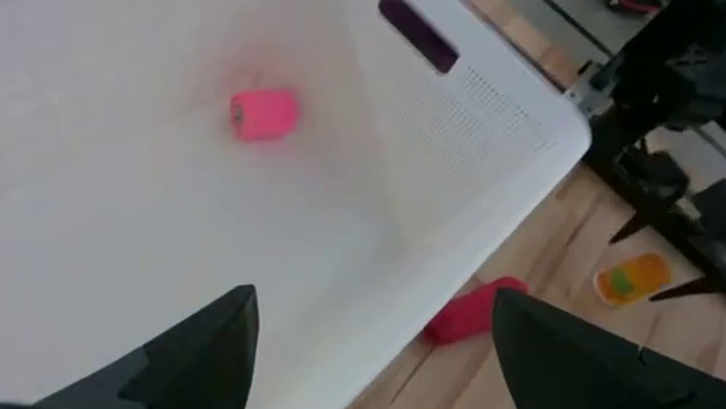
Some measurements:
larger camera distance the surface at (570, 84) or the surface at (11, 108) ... the surface at (570, 84)
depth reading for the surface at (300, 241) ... 474 mm
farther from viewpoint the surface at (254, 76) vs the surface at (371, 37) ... the surface at (254, 76)
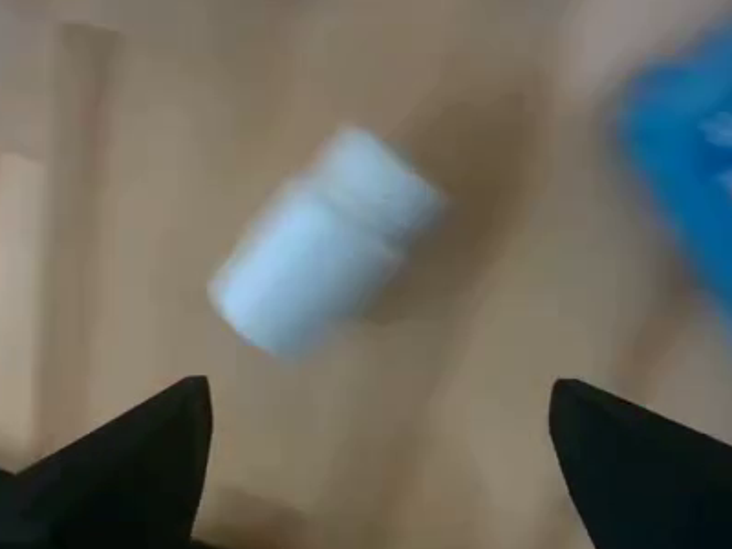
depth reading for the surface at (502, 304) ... 222 mm
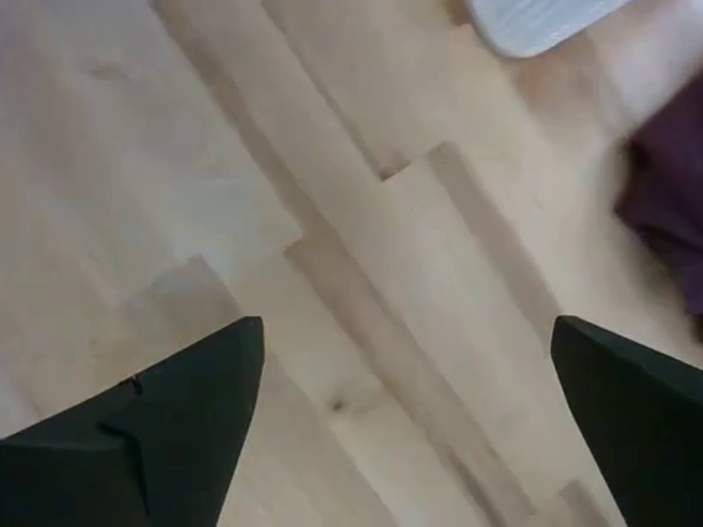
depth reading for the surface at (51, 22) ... 206 mm
